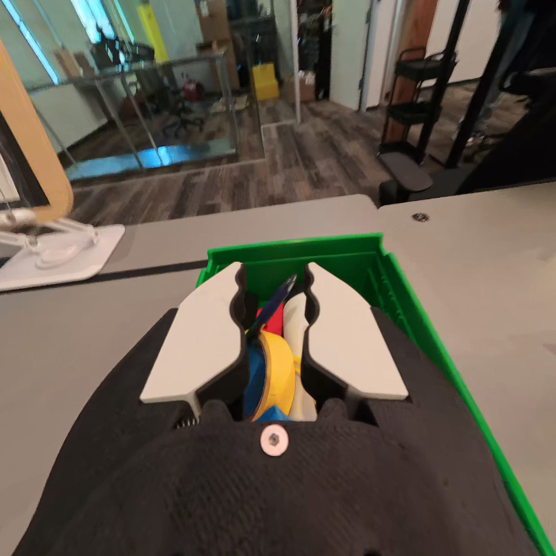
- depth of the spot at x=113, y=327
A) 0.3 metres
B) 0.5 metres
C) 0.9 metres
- A) 0.3 metres
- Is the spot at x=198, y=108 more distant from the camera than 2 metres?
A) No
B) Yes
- B) Yes
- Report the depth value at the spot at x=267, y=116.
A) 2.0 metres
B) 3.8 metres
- B) 3.8 metres
